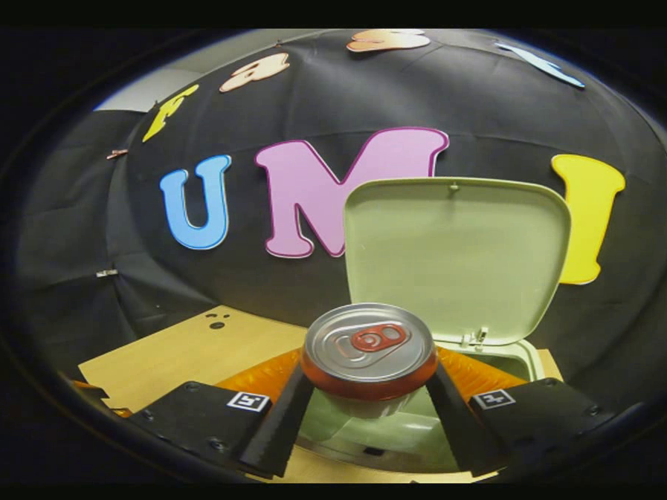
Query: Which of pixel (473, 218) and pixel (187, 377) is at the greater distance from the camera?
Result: pixel (187, 377)
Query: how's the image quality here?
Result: fairly clear, with fisheye distortion and dark edges
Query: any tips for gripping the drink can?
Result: hold it gently by the sides and keep it upright
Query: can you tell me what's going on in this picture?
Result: a gripper is holding a drink can over an open pale green bin on a wooden table, with colorful letters on a black backdrop behind it.
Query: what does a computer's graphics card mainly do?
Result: renders images for the display
